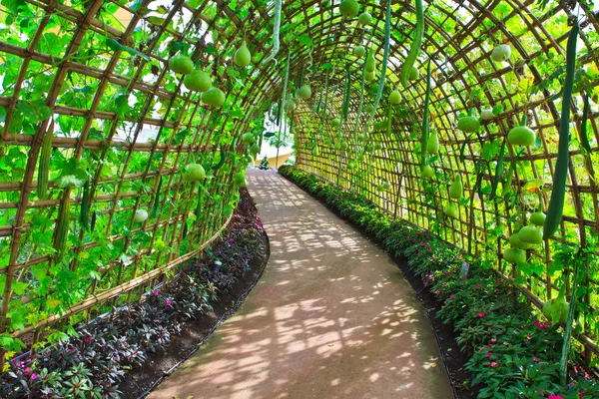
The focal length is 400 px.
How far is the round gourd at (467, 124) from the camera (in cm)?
248.6
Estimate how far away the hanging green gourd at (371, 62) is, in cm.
180.4
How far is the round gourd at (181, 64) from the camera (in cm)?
150.6
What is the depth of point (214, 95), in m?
1.64
